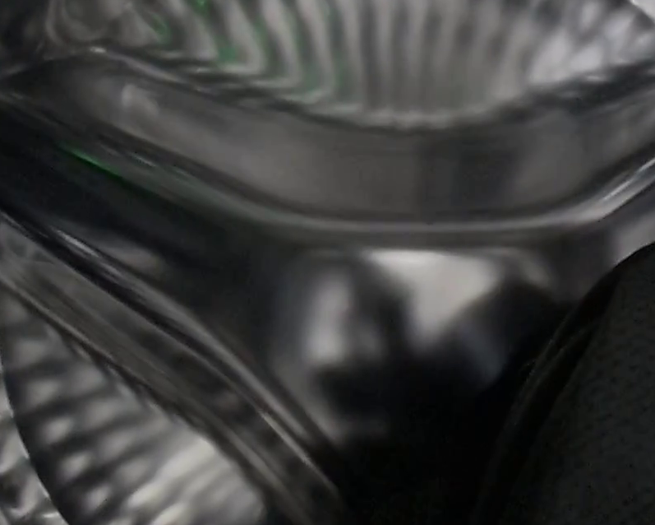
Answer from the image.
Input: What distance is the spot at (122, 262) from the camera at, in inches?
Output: 5.4 inches.
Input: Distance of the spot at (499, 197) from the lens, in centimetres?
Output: 11.9 centimetres.
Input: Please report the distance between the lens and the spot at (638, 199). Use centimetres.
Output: 11.8 centimetres.
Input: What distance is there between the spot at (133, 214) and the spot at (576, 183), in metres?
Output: 0.137 metres.
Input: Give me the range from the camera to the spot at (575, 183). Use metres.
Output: 0.119 metres.
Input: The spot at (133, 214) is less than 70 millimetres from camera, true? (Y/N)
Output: N.
